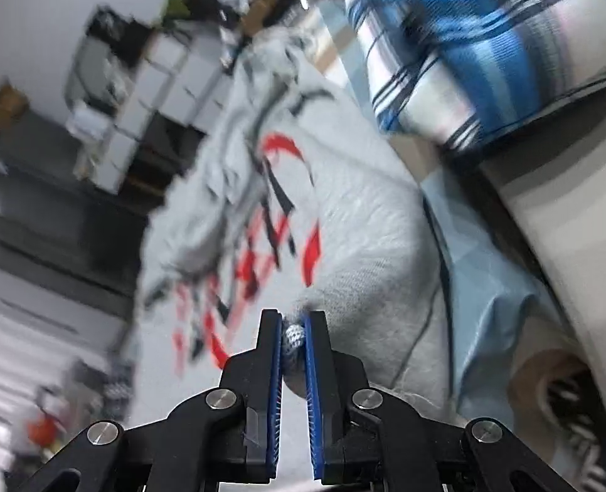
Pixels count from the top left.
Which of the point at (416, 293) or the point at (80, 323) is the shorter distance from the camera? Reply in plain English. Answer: the point at (416, 293)
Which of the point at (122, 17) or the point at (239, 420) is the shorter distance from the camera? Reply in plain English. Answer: the point at (239, 420)
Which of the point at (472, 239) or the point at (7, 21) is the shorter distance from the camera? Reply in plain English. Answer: the point at (472, 239)
